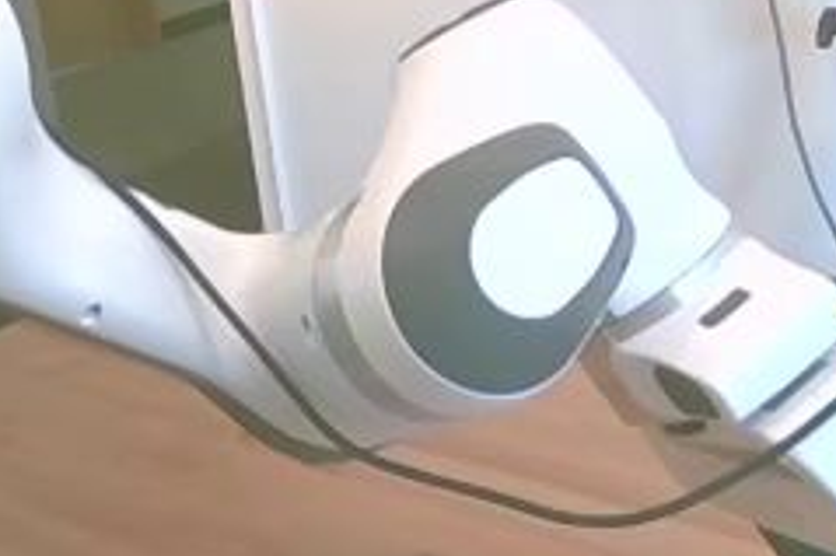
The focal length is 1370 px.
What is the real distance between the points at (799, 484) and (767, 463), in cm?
2.5
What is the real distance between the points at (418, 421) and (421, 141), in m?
0.104
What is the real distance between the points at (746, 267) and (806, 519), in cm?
9.9
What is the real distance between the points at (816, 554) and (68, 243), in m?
0.352
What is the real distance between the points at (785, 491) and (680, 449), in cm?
9.4
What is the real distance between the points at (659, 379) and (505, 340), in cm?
8.8
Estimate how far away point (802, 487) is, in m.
0.510
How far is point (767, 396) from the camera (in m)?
0.483
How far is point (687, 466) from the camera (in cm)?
63.0
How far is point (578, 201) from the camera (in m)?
0.493
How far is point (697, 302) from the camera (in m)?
0.527
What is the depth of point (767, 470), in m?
0.533
